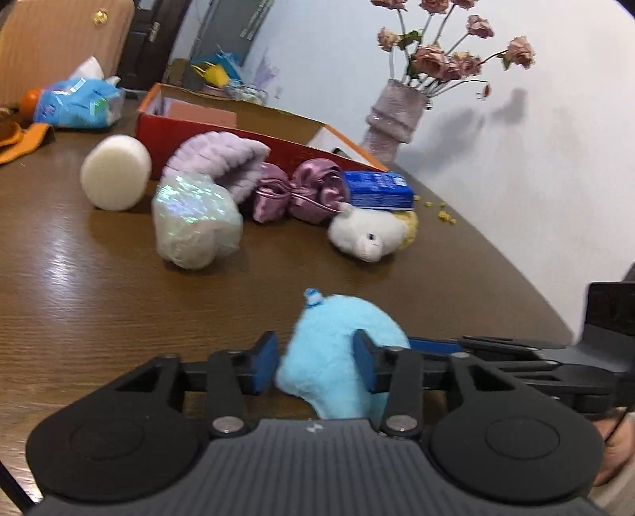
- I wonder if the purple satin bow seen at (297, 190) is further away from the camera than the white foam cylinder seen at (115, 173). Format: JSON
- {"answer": true}
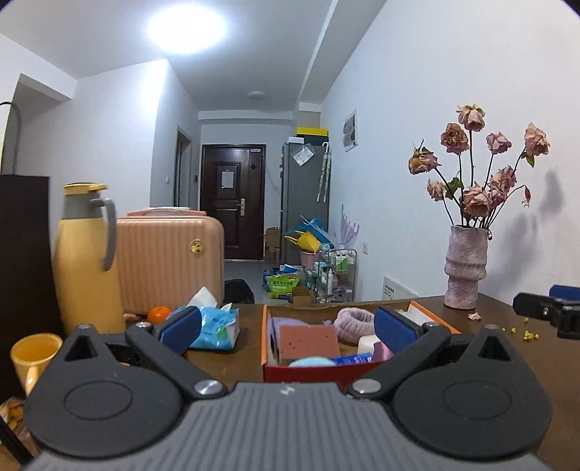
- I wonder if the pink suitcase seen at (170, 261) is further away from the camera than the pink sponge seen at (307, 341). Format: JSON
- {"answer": true}
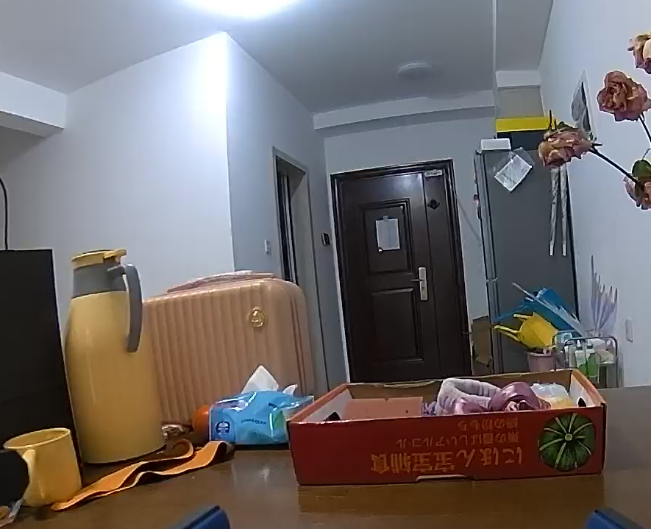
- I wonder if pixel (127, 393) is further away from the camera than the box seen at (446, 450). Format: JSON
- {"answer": true}
